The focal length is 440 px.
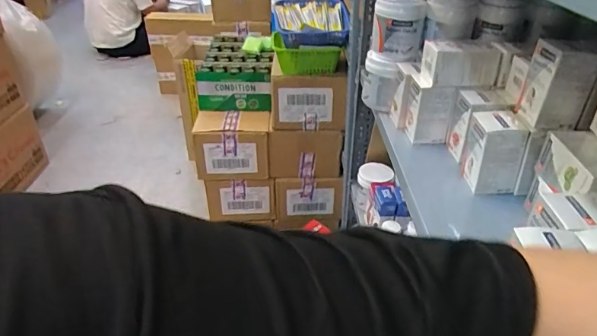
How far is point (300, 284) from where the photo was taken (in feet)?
0.577

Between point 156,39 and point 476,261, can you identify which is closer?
point 476,261

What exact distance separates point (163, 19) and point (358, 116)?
1666mm

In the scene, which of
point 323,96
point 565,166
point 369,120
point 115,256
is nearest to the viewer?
point 115,256

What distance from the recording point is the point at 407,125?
0.736 meters

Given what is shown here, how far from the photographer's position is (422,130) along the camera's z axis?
704 mm

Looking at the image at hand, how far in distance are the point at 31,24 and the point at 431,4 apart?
2170 mm

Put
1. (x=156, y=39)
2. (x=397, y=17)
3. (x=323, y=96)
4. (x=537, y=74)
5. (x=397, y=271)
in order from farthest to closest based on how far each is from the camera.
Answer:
1. (x=156, y=39)
2. (x=323, y=96)
3. (x=397, y=17)
4. (x=537, y=74)
5. (x=397, y=271)

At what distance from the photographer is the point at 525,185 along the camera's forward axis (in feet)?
1.875

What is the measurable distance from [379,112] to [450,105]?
157 millimetres

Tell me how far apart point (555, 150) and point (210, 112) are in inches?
41.26

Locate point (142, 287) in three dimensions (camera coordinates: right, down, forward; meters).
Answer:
(-0.053, 0.041, 0.155)

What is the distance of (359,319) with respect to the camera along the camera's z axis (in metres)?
0.178

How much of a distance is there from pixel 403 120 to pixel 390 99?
0.069 m

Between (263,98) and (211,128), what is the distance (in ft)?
0.593

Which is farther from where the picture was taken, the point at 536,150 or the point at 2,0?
the point at 2,0

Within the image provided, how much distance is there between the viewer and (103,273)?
14.8 cm

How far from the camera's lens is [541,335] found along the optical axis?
19.1 centimetres

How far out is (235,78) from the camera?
4.398 feet

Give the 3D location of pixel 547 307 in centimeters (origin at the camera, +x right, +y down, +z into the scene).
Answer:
(11.1, 6.2, 18.9)

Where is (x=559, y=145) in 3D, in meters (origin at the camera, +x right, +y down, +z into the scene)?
(0.305, -0.026, 0.494)

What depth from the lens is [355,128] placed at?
3.780 feet

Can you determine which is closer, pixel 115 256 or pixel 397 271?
pixel 115 256
